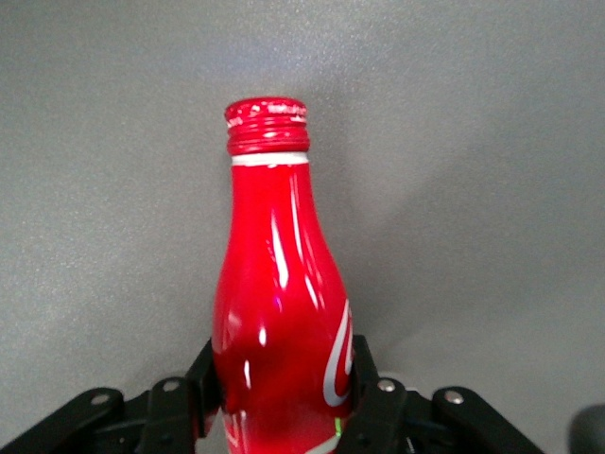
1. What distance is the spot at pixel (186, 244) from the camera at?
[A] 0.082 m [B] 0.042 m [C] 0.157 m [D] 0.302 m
[C]
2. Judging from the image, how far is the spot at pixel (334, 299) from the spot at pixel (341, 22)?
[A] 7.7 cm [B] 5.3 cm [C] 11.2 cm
[C]
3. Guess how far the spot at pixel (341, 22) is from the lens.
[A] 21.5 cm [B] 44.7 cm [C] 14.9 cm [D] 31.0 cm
[C]
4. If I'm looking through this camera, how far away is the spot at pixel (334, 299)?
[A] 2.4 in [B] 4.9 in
[B]
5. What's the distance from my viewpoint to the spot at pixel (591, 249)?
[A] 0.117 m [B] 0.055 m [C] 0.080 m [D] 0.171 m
[D]
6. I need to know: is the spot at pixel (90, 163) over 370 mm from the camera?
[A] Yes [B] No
[B]
